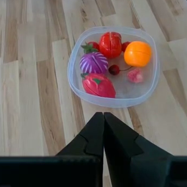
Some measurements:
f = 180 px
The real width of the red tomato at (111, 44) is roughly 47mm.
